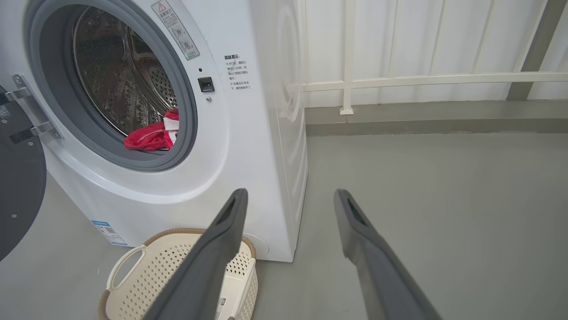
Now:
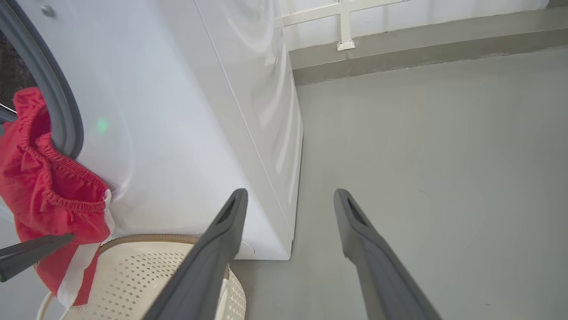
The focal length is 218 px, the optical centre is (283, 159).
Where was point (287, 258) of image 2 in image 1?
[291, 261]
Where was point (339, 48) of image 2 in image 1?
[341, 113]
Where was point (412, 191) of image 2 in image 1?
[386, 225]
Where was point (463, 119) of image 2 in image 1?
[430, 178]
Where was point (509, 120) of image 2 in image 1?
[463, 182]
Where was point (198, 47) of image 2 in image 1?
[273, 124]
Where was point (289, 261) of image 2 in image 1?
[293, 265]
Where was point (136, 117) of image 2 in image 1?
[233, 151]
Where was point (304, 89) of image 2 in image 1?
[311, 140]
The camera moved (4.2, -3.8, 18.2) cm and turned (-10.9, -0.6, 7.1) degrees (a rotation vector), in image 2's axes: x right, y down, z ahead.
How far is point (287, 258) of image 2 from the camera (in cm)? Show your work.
Match in image 1: (291, 261)
Lens distortion: small
Corrected for the turn = (291, 261) rotated by (10.9, 0.6, -7.1) degrees = (302, 212)
Disparity in y = 212 − 258 = -46 px
Pixels from centre = 212 − 159 = 53 px
Depth = (focal length × move down − pixels from centre × move ahead) ÷ disparity = (218 × (-3.8) − 53 × 18.2) ÷ (-46) = (-828.4 − 964.6) ÷ (-46) = -1793 ÷ (-46) = 39.0 cm
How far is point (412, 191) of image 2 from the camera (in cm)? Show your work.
Match in image 1: (386, 225)
Lens distortion: small
Corrected for the turn = (386, 225) rotated by (10.9, 0.6, -7.1) degrees = (390, 169)
Disparity in x = 390 − 412 = -22 px
Pixels from centre = 390 − 283 = 107 px
Depth = (focal length × move right − pixels from centre × move ahead) ÷ disparity = (218 × 4.2 − 107 × 18.2) ÷ (-22) = (915.6 − 1947.4) ÷ (-22) = -1031.8 ÷ (-22) = 46.9 cm
